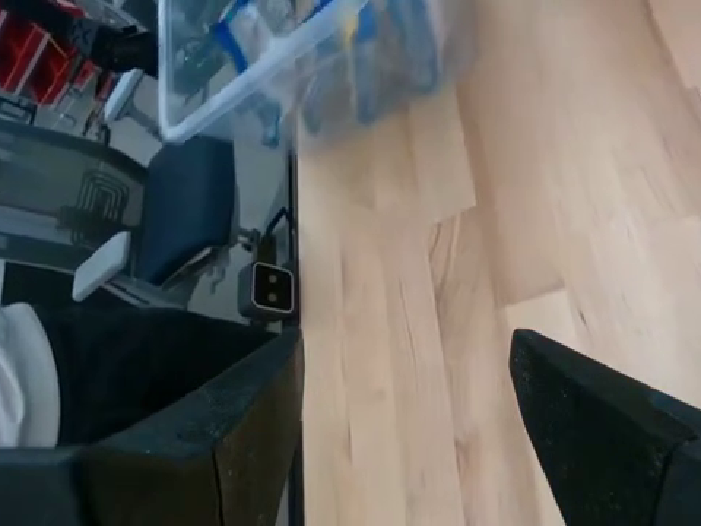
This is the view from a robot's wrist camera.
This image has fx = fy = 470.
- Could you estimate how far the surface at <18, 51> is from the camera? Reply in plain English.
- Depth: 400.8 cm.
- How big is the depth gap between the surface at <431, 298> and the surface at <222, 409>? Reply in plain English.
- My estimate is 27.6 cm.
- How far does the surface at <294, 303> lie from the point of view of this shot? Reply in plain English.
- The depth is 44.5 cm.
